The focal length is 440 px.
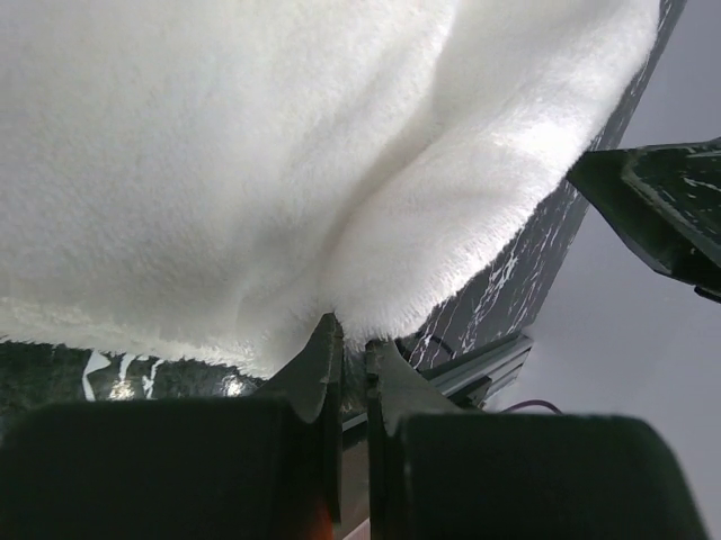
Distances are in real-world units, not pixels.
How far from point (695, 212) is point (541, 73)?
7.9cm

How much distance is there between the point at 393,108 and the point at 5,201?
126 millimetres

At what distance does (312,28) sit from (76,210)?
0.292ft

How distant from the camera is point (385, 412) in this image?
0.07 m

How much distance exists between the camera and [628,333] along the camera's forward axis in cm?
63.8

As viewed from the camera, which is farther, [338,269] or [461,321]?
[461,321]

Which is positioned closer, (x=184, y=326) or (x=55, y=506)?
(x=55, y=506)

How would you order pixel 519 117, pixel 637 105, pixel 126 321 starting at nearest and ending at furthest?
pixel 126 321 < pixel 519 117 < pixel 637 105

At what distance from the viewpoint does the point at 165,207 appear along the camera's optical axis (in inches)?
4.99

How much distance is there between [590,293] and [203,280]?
0.65 metres

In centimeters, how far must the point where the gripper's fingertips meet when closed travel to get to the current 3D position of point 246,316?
4.5

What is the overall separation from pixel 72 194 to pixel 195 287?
0.05 m

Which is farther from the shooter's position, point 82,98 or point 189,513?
point 82,98

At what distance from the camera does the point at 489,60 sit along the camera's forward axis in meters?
0.17

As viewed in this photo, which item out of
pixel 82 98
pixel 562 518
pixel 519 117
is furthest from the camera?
pixel 519 117

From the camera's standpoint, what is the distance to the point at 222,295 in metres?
0.16

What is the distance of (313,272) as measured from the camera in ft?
0.55

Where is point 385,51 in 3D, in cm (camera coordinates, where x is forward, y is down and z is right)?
(15.9, -8.1, 0.9)

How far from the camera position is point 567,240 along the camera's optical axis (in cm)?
58.6

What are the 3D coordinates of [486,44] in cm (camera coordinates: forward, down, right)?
(17.2, -9.1, 4.9)

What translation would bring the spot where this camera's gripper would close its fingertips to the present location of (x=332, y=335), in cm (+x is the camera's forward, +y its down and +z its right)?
(-2.7, -0.2, -0.6)

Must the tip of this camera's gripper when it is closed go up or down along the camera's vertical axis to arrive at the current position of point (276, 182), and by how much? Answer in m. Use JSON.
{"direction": "up", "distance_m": 0.051}

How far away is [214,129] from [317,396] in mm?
88

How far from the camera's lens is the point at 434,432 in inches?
1.55

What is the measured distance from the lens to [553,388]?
710 millimetres

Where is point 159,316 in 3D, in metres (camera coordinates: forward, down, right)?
(0.144, 0.014, -0.067)

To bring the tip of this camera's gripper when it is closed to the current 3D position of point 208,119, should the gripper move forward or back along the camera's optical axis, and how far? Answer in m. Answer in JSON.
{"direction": "back", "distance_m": 0.023}
